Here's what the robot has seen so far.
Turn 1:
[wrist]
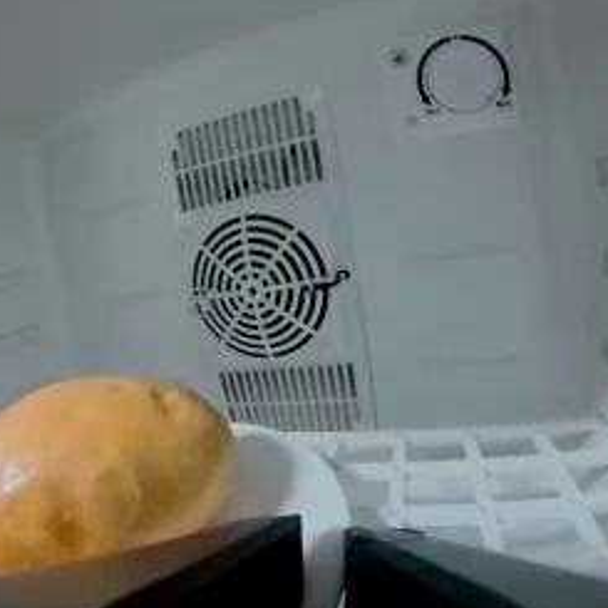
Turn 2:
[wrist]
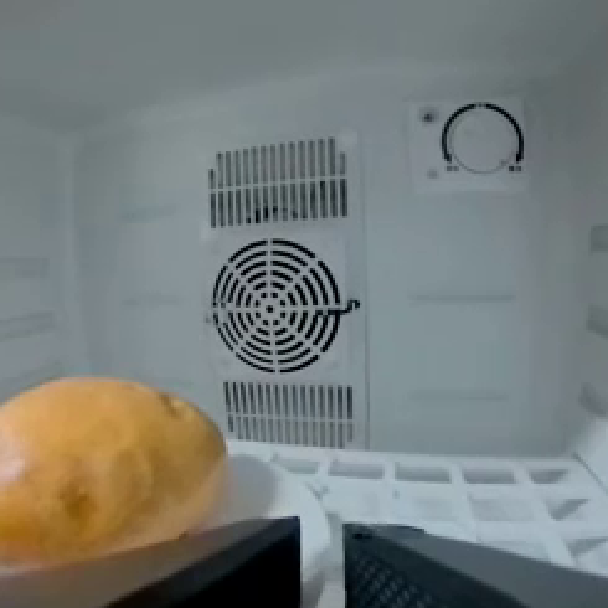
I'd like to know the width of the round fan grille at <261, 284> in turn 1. 3.2 inches wide.
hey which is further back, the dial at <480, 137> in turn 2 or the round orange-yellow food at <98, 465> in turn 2 the dial
